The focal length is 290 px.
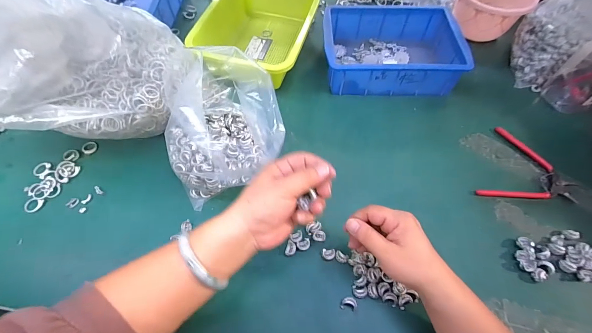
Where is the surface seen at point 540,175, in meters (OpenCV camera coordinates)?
(0.376, 0.014, 0.451)

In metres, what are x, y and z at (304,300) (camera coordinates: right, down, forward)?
(0.011, 0.169, 0.365)

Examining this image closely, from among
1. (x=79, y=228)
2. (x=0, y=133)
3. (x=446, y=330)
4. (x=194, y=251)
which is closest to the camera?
(x=194, y=251)

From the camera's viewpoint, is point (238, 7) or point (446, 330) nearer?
point (446, 330)

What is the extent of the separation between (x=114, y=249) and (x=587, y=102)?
0.762 m

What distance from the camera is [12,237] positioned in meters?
0.391

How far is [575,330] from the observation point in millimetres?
354

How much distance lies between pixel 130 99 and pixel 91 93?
5.5 cm

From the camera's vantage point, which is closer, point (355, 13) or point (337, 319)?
point (337, 319)

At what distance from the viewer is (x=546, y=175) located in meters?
0.448

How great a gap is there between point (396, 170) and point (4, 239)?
0.566 metres

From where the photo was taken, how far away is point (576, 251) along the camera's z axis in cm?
39.5

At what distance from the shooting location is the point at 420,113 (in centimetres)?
51.9

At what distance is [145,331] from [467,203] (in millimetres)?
444

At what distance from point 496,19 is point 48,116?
734mm

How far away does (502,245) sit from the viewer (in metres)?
0.403

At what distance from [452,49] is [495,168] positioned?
225mm

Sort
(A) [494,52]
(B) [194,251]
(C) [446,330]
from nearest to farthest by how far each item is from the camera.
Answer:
(B) [194,251]
(C) [446,330]
(A) [494,52]

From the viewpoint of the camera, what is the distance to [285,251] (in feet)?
1.276

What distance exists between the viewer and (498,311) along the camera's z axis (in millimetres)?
365

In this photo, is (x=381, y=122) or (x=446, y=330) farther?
(x=381, y=122)

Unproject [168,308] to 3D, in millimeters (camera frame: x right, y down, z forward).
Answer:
(-119, 133, 269)

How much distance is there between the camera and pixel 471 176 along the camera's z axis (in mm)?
459
